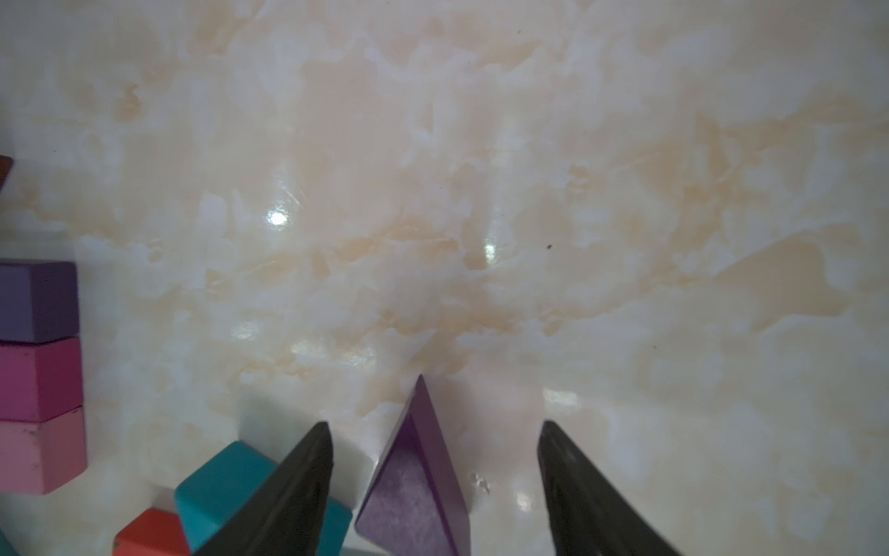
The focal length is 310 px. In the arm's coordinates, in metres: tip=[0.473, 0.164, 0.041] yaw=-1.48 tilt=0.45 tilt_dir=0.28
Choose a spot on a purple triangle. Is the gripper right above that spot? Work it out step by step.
Purple triangle: pixel (412, 516)
Spot straight below the gripper: (441, 412)
Gap right in the image ≈ -0.007 m
Gap up in the image ≈ -0.022 m
Image right, in the arm's axes = (cos(yaw), sin(yaw)) = (cos(-1.48), sin(-1.48)) = (0.091, -0.996)
Image up, in the arm's axes = (-sin(yaw), cos(yaw)) = (0.996, 0.091)
Move = gap right · image right + gap up · image up = -0.007 · (0.091, -0.996) + (-0.022) · (0.996, 0.091) = (-0.023, 0.005) m
New position = tip + move = (0.473, 0.164) + (-0.023, 0.005) = (0.450, 0.169) m
Distance to move = √((-0.023)² + 0.005²) = 0.024 m
Lined up (within 0.02 m)? 0.024 ≥ 0.02, so no
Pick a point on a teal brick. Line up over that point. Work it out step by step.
Teal brick: pixel (211, 495)
Spot straight below the gripper: (441, 412)
Gap right in the image ≈ -0.079 m
Gap up in the image ≈ -0.025 m
Image right, in the arm's axes = (cos(yaw), sin(yaw)) = (cos(-1.48), sin(-1.48)) = (0.091, -0.996)
Image up, in the arm's axes = (-sin(yaw), cos(yaw)) = (0.996, 0.091)
Move = gap right · image right + gap up · image up = -0.079 · (0.091, -0.996) + (-0.025) · (0.996, 0.091) = (-0.032, 0.076) m
New position = tip + move = (0.473, 0.164) + (-0.032, 0.076) = (0.441, 0.240) m
Distance to move = √((-0.032)² + 0.076²) = 0.082 m
Already lined up (within 0.02 m)? 0.082 ≥ 0.02, so no
